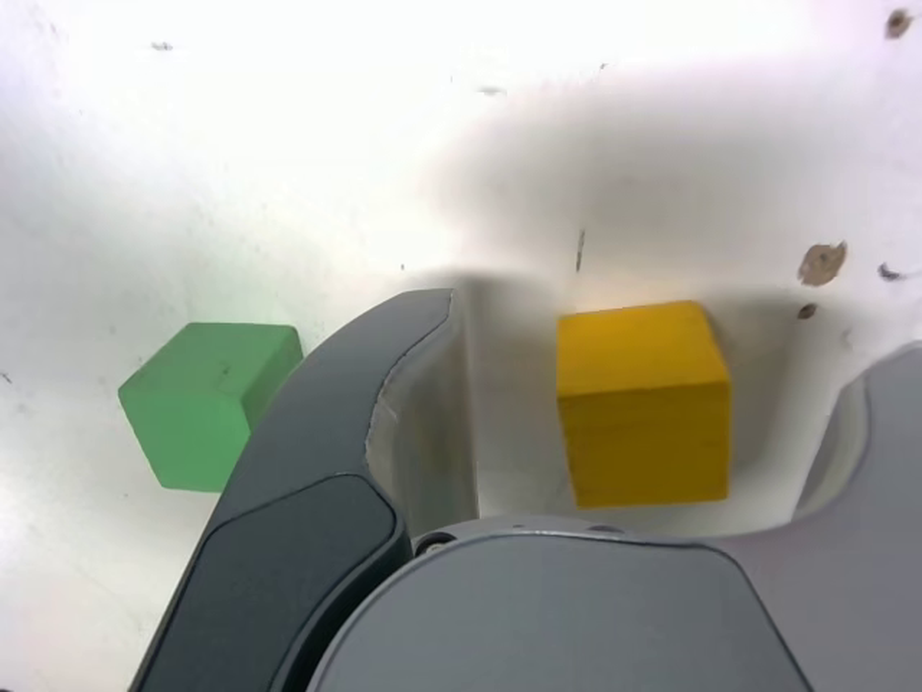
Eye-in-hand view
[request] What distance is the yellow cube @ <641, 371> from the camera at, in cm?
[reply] ~14.1 centimeters.
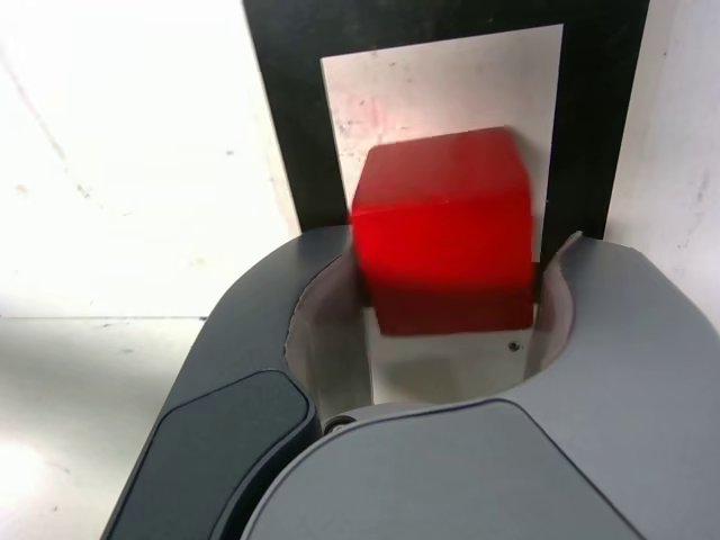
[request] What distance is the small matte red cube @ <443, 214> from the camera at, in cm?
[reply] ~9.4 centimeters.
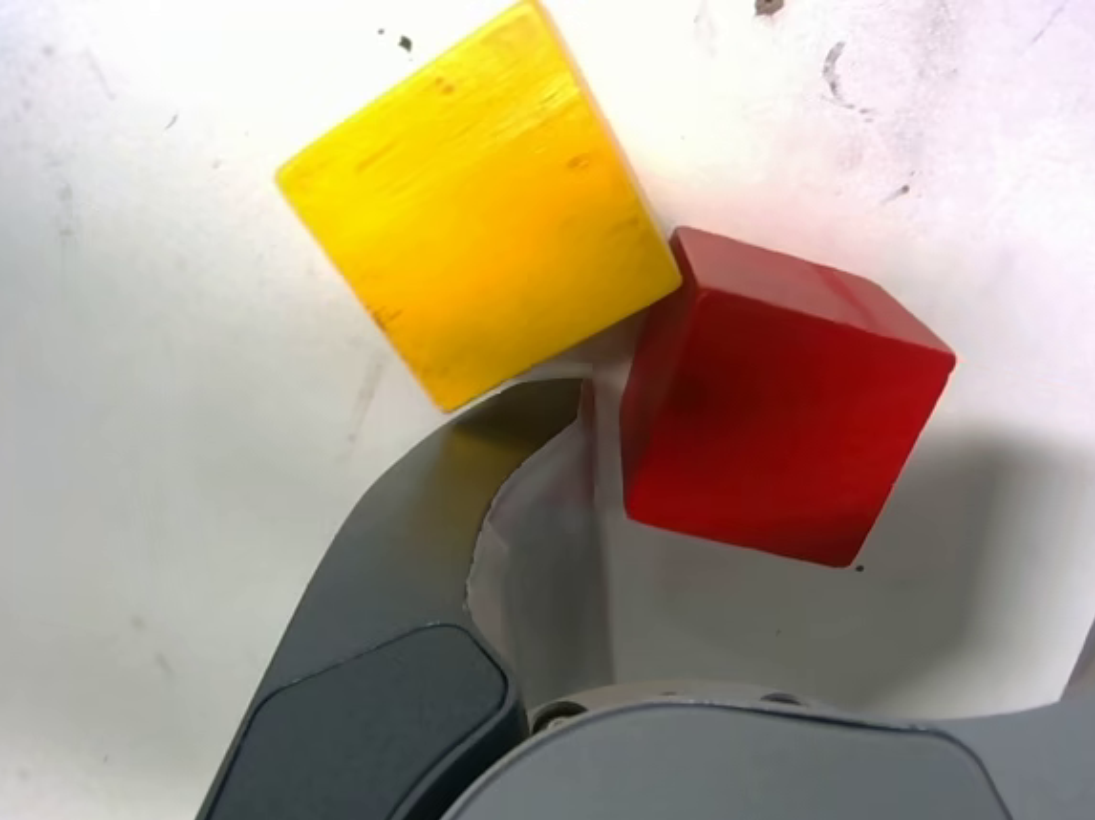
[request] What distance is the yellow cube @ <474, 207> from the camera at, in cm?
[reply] ~9.7 centimeters.
